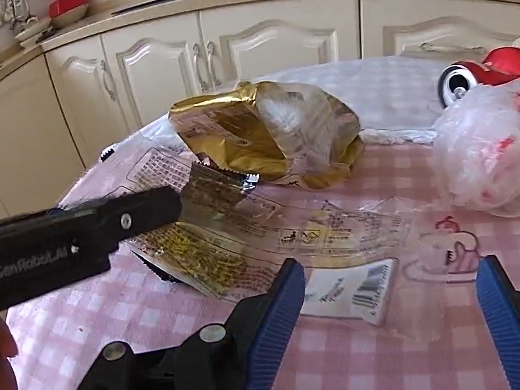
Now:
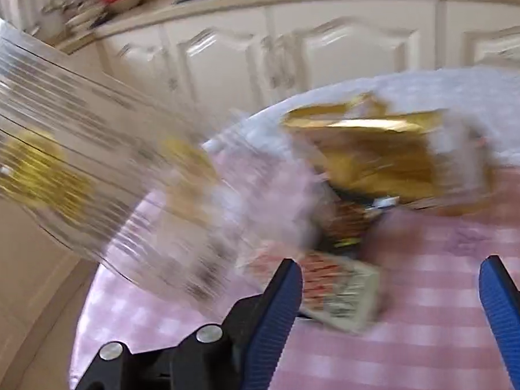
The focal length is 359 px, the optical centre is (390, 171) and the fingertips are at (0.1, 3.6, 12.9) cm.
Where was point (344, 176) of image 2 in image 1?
[220, 160]
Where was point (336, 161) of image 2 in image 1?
[213, 146]
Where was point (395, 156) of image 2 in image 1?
[246, 133]
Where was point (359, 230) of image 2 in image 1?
[227, 207]
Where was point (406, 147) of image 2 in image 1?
[251, 123]
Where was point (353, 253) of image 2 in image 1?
[221, 228]
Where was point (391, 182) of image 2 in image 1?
[258, 161]
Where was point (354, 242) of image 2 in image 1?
[220, 217]
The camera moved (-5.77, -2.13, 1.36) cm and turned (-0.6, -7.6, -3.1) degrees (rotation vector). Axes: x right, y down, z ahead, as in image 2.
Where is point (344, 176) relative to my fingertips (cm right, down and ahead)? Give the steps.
In image 1: (220, 160)
Lens distortion: too large to triangulate
Depth ≈ 23.4 cm
Right of the camera = (x − centre x) × depth / focal length = (344 − 390) × 23.4 / 359 = -3.0 cm
Down from the camera = (y − centre y) × depth / focal length = (176 − 171) × 23.4 / 359 = 0.3 cm
Offset = (right, down, depth) − fingertips = (-3.0, 0.3, 23.4) − (0.1, 3.6, 12.9) = (-3.1, -3.3, 10.5) cm
Is that point where the fingertips would close? no
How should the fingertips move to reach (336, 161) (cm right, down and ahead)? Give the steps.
In image 1: (213, 146)
Lens distortion: too large to triangulate
Depth ≈ 23.3 cm
Right of the camera = (x − centre x) × depth / focal length = (336 − 390) × 23.3 / 359 = -3.5 cm
Down from the camera = (y − centre y) × depth / focal length = (161 − 171) × 23.3 / 359 = -0.6 cm
Offset = (right, down, depth) − fingertips = (-3.5, -0.6, 23.3) − (0.1, 3.6, 12.9) = (-3.6, -4.2, 10.4) cm
Is that point where the fingertips would close? no
